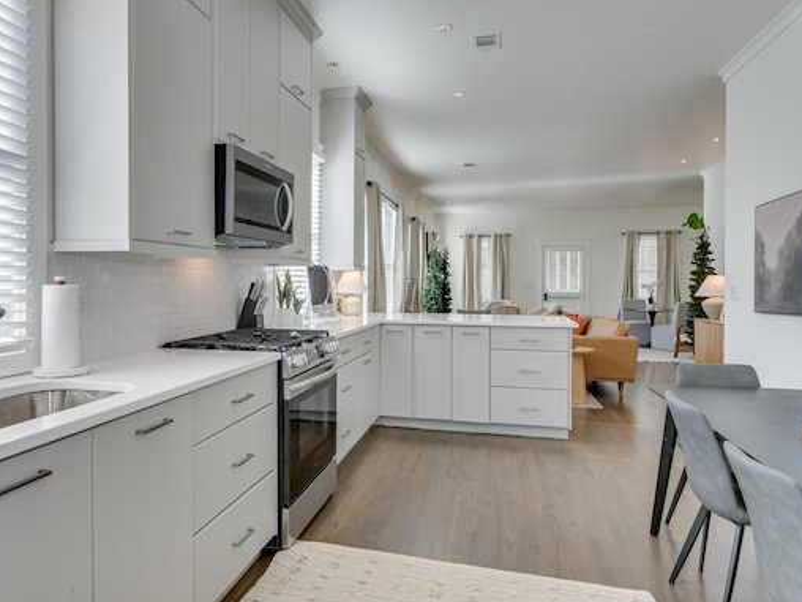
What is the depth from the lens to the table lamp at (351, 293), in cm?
480.1
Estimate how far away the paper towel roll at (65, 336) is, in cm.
179.4
